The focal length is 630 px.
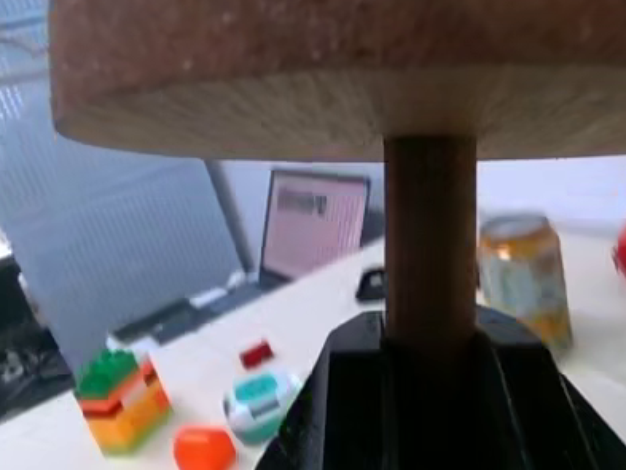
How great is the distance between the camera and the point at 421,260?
78mm

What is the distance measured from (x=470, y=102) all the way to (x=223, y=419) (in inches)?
22.30

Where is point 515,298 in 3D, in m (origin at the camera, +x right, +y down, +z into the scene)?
(0.157, 0.050, 0.479)

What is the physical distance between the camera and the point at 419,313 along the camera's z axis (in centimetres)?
7.9

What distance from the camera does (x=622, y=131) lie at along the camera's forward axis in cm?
7.8

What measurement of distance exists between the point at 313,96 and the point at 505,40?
0.064ft

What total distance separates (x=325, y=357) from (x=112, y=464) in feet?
1.83

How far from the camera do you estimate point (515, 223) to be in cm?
48.6

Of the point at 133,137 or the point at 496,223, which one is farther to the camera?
the point at 496,223

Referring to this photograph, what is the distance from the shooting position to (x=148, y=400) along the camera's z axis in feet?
1.98

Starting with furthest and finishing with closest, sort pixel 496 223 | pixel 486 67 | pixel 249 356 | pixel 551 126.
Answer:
1. pixel 249 356
2. pixel 496 223
3. pixel 551 126
4. pixel 486 67

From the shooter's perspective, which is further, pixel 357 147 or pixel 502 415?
pixel 357 147

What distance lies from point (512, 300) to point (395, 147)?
1.415 ft

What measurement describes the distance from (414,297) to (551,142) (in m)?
0.03

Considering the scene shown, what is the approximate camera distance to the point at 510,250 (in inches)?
18.49

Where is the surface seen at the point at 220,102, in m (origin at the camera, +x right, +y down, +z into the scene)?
(-0.009, -0.013, 0.063)

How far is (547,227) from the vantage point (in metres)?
0.48

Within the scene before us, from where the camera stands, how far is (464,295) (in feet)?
0.26

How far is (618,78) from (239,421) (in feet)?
1.66

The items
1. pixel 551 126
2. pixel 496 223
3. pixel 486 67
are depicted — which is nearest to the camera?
pixel 486 67

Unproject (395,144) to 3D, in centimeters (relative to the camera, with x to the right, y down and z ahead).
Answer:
(1.0, -1.1, 7.9)

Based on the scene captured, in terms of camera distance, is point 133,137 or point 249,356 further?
point 249,356

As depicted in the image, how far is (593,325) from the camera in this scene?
0.53 m
